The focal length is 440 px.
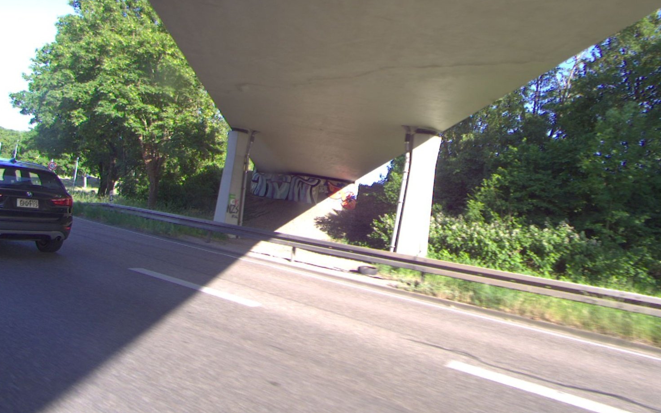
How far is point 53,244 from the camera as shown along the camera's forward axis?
24.1 feet

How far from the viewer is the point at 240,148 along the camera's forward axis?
20375 millimetres

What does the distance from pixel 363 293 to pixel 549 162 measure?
1633 centimetres

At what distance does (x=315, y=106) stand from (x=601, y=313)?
10.1m

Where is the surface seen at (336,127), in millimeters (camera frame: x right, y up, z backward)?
(259, 2897, -16970)

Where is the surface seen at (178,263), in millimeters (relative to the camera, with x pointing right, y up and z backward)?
(-3318, -1207, -9971)

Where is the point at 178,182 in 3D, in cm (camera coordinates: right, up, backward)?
(-1182, 182, -3556)

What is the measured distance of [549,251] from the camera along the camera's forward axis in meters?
17.0

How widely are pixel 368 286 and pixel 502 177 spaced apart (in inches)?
568

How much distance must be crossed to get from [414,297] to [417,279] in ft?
7.76

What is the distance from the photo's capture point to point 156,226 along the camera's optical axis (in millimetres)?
16763

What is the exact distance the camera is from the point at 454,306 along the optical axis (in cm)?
855

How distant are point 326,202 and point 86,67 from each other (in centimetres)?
1836

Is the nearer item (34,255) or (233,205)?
(34,255)

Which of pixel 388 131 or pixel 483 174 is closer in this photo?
pixel 388 131

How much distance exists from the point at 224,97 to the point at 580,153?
16348 mm

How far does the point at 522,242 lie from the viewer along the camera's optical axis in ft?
57.6

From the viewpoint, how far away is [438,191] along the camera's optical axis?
26030 mm

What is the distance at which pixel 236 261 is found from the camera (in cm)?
1185

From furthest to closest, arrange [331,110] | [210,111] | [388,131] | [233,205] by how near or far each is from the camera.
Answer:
[210,111]
[233,205]
[388,131]
[331,110]

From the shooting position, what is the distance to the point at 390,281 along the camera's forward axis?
1021 cm

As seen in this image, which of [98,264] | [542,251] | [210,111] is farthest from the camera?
[210,111]

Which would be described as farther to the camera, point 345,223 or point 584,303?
point 345,223
